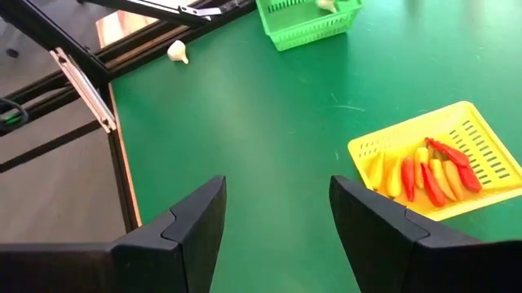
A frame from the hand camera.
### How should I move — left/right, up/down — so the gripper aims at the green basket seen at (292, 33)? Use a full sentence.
Pointing the fingers straight at the green basket seen at (292, 33) calls for a shift of 4.1 cm to the right and 7.6 cm up.

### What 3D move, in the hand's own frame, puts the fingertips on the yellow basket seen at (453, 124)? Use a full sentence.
The gripper should go 23.4 cm to the right, 3.5 cm down and 22.4 cm forward.

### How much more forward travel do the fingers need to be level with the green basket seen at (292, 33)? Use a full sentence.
The along-axis distance from the fingertips to the green basket seen at (292, 33) works out to 36.4 cm.

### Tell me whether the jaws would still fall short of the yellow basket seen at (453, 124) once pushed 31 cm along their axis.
No

